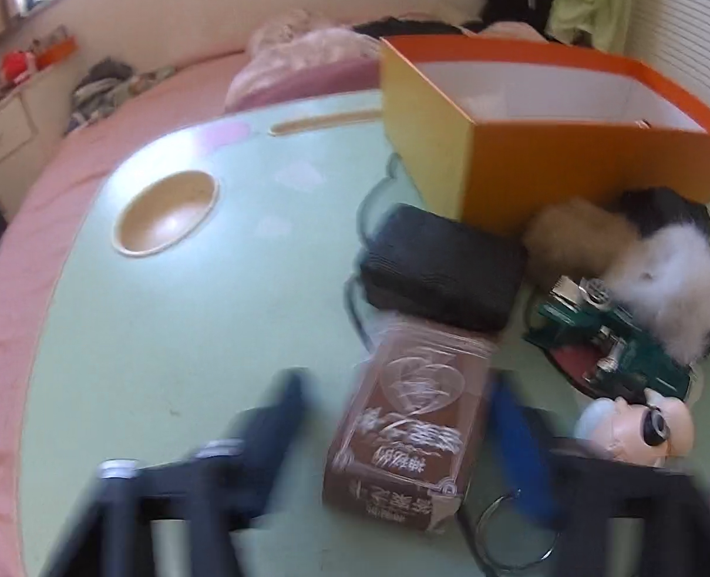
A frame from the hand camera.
Tell me the distance from the viewpoint to the spot at (x=473, y=25). Answer: Approximately 878 mm.
Under 40 mm from the camera, the spot at (x=363, y=505)? Answer yes or no. Answer: No.
In three-dimensional space, how far apart are the spot at (x=463, y=118) and the spot at (x=473, y=25)? Answer: Approximately 1135 mm.
Need depth of the spot at (x=319, y=145) from the camera. Answer: Approximately 220 mm.
What's the z-distance of the spot at (x=364, y=450) from the camera? Answer: Approximately 90 mm.
checking depth order, the spot at (x=324, y=232) or the spot at (x=463, y=118) nearer the camera? Answer: The spot at (x=463, y=118).
Please report the distance between the lens and the spot at (x=536, y=242). Answer: Approximately 129 mm.
What's the as-the-crow-flies distance from the spot at (x=363, y=505) to the spot at (x=536, y=242)? Answer: Approximately 113 mm.
